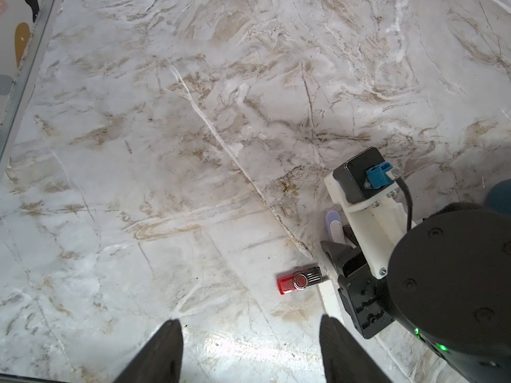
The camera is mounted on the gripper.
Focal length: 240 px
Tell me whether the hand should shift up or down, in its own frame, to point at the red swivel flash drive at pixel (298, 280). down
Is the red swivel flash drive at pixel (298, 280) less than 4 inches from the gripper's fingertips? no
